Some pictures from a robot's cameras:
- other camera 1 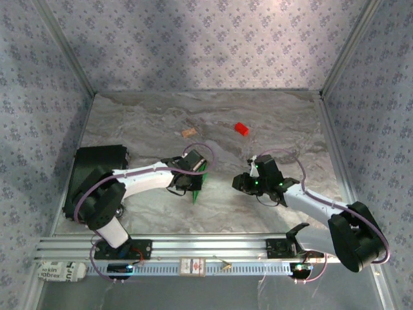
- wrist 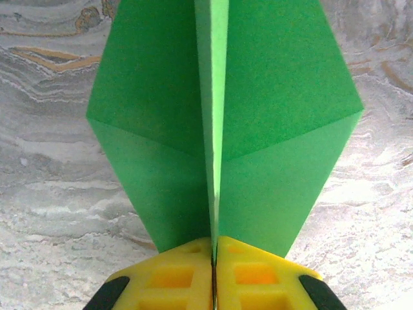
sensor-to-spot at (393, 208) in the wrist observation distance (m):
0.128
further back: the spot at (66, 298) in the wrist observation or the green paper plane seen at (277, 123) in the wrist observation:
spot at (66, 298) in the wrist observation
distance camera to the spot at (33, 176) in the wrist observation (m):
0.095
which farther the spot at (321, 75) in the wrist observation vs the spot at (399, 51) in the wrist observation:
spot at (399, 51) in the wrist observation
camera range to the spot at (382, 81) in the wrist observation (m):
0.114
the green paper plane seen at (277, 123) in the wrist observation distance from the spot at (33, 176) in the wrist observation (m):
0.090
